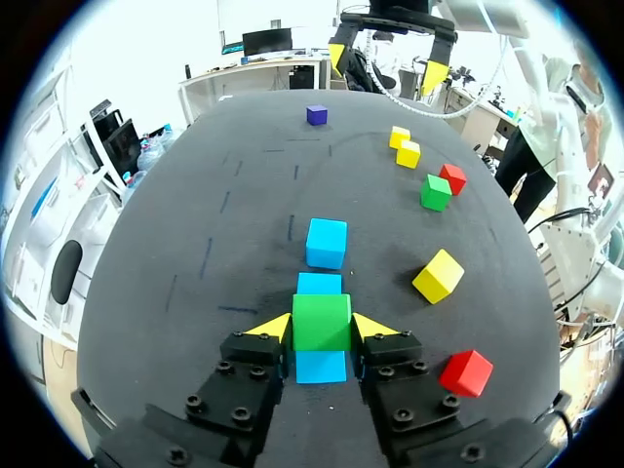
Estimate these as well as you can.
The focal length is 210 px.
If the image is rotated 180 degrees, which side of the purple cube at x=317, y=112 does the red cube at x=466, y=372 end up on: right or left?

Left.

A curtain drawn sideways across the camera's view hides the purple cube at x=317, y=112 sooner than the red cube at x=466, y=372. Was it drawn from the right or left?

Left.

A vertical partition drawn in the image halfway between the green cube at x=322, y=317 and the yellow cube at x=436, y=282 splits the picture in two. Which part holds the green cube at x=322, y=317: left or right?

Left.

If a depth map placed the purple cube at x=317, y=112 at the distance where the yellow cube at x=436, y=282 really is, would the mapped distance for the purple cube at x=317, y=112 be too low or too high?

Too low.

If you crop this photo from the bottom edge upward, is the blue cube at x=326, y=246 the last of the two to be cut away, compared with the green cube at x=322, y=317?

Yes.

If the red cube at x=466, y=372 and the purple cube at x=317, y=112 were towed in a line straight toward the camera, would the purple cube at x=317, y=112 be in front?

No.

